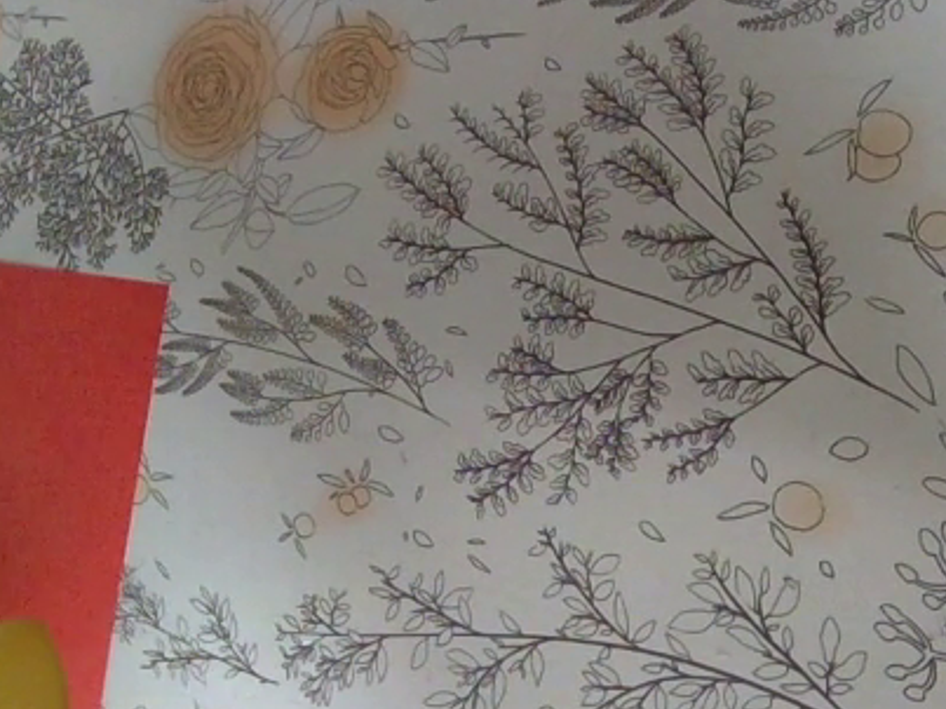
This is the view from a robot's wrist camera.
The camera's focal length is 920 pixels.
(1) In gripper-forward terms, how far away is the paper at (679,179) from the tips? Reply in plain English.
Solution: Moving straight along its axis, the tool tip reaches the level of the paper at (679,179) after 0.107 meters.
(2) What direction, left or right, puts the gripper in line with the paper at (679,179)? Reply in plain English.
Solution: Horizontally, the paper at (679,179) is offset from the gripper to the right.
